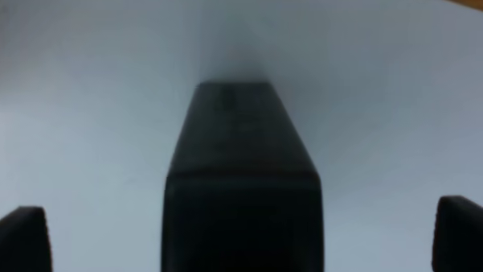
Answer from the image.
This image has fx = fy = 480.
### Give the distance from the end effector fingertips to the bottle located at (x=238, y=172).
0.024 m

